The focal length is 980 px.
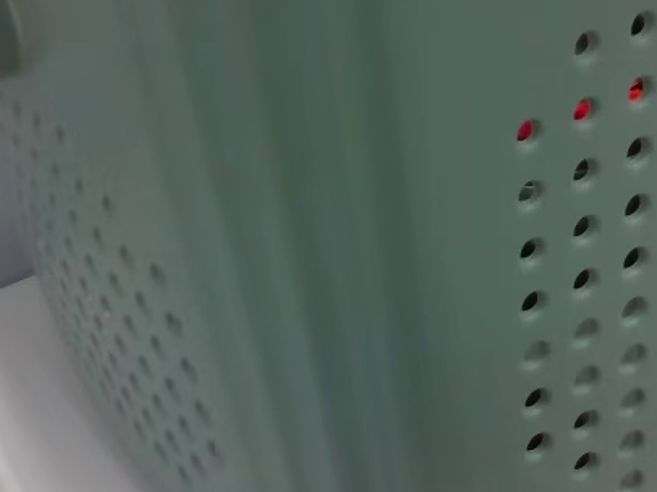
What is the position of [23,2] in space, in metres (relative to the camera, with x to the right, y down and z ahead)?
(-0.051, -0.041, 0.164)

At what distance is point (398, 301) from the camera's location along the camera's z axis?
0.482ft

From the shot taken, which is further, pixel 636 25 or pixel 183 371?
pixel 183 371

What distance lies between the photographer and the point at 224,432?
0.581 feet

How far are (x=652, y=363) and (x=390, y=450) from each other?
0.170 feet

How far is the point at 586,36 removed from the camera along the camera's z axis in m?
0.140

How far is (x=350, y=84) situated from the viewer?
12.9 cm

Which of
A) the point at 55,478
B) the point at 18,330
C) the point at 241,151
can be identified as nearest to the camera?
the point at 241,151

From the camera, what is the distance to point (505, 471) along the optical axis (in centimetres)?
17.2

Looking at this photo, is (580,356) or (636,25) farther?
(580,356)

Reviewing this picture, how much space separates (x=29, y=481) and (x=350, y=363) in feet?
0.520

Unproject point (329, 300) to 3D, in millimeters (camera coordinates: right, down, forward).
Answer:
(0, 8, 145)

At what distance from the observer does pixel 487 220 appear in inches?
5.76

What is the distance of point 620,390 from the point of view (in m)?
0.176

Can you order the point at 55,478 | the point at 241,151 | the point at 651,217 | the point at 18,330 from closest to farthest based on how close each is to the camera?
the point at 241,151, the point at 651,217, the point at 55,478, the point at 18,330

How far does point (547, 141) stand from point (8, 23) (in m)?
0.095

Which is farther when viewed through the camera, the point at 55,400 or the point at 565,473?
the point at 55,400

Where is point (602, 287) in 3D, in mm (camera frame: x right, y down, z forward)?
(45, 7, 163)

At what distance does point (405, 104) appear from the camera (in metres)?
0.132

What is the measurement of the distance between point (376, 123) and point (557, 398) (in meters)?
0.065

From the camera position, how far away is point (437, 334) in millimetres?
152
